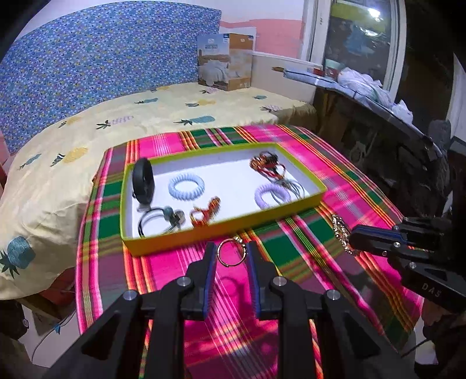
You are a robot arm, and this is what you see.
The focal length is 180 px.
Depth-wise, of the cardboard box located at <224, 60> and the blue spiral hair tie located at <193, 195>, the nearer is the blue spiral hair tie.
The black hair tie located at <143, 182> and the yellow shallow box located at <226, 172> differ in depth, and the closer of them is the black hair tie.
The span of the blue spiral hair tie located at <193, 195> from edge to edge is 0.054 metres.
